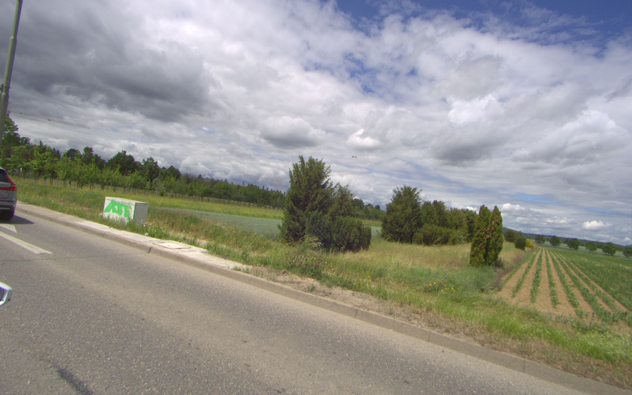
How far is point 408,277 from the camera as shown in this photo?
12721 millimetres

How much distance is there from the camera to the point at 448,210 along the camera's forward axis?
42.5 metres

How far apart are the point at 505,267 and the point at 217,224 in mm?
21154

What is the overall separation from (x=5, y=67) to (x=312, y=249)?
18.4 m

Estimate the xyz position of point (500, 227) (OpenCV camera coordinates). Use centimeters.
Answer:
(1131, 128, 2005)

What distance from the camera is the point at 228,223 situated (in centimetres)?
2050

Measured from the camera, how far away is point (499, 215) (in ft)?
66.0

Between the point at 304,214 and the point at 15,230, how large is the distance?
13034mm

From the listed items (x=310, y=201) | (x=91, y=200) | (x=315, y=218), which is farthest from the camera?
(x=91, y=200)

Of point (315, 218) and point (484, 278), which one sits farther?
point (315, 218)

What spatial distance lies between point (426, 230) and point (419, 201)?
113 inches

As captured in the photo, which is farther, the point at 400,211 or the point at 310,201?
the point at 400,211

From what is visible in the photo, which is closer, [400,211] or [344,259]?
[344,259]

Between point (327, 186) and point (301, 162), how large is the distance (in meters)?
2.28

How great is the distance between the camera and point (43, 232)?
8.01m

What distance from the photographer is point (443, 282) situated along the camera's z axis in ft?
38.0

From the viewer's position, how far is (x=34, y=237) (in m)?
7.34

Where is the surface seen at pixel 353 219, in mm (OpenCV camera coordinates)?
(2180, 746, 19752)

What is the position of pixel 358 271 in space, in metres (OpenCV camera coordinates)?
(1.67, 2.55, 13.27)

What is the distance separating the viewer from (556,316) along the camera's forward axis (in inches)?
456

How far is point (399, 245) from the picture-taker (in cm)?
2606

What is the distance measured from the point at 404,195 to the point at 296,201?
16.9m

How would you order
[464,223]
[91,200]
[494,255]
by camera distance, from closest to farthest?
[494,255] < [91,200] < [464,223]
